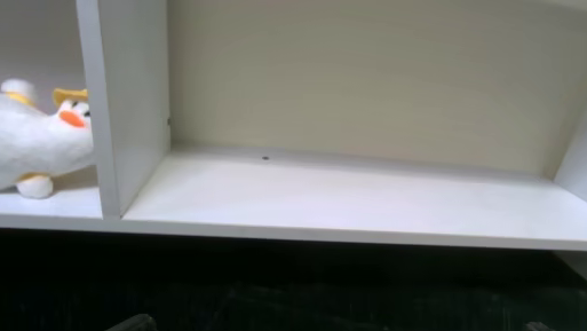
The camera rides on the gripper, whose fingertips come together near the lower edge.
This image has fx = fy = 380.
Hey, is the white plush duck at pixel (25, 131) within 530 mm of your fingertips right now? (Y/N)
Y

